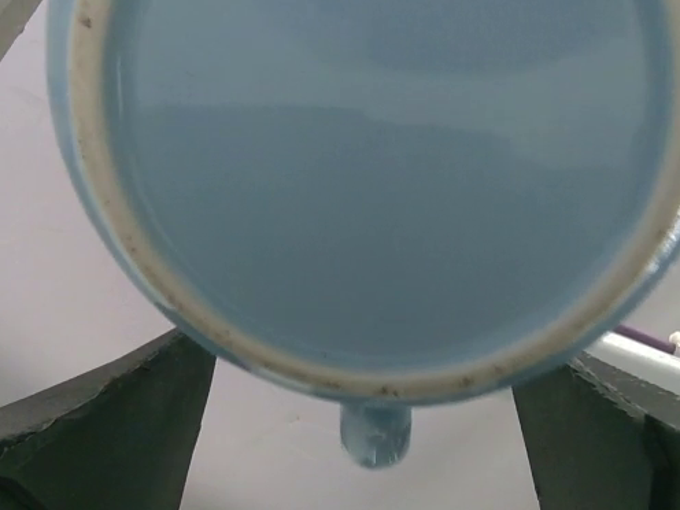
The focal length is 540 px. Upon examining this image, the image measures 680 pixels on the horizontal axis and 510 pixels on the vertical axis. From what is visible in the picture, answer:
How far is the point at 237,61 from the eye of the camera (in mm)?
76

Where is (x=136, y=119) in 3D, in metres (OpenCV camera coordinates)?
(-0.030, -0.020, 0.081)

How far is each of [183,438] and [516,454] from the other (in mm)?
571

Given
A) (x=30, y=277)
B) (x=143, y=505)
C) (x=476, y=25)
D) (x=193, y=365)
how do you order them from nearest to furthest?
(x=476, y=25) → (x=143, y=505) → (x=193, y=365) → (x=30, y=277)

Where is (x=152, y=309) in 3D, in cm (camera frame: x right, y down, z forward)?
(-20.6, 6.0, 60.0)

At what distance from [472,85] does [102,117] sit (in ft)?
0.177

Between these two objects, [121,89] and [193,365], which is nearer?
[121,89]

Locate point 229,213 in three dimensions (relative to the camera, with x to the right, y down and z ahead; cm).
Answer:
(-1.7, -0.6, 8.3)

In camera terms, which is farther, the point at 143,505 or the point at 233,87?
the point at 143,505

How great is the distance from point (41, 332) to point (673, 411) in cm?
64.7

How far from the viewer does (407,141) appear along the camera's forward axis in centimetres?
7.6

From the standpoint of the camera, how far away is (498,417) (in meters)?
0.607

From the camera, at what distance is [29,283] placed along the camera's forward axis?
59.7 cm

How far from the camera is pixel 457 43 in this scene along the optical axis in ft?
0.236

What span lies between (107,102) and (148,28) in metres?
0.013

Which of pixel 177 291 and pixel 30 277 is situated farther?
pixel 30 277

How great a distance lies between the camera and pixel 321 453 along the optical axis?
61.4 cm

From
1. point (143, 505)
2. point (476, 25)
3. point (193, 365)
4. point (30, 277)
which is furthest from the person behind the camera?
point (30, 277)

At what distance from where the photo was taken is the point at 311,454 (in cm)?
61.4

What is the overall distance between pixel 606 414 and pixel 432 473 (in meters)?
0.577

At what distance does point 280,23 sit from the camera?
0.242 ft

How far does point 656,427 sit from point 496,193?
0.040 metres

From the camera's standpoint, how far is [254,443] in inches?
24.12
